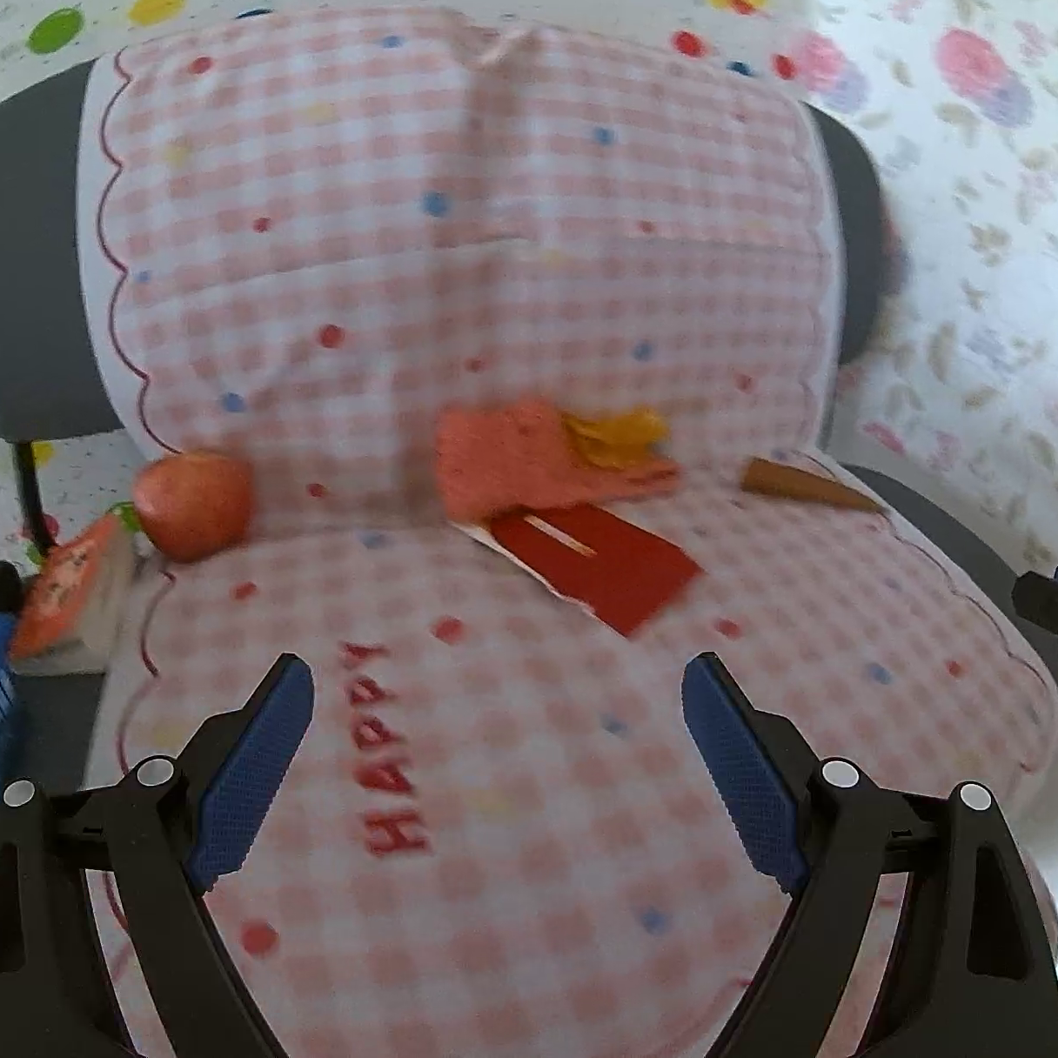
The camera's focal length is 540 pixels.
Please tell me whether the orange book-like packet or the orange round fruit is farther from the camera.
The orange round fruit.
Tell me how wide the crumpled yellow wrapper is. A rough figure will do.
Around 0.04 m.
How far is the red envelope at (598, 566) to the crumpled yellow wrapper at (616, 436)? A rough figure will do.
Around 0.12 m.
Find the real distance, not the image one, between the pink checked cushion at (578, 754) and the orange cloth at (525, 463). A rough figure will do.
Around 0.19 m.
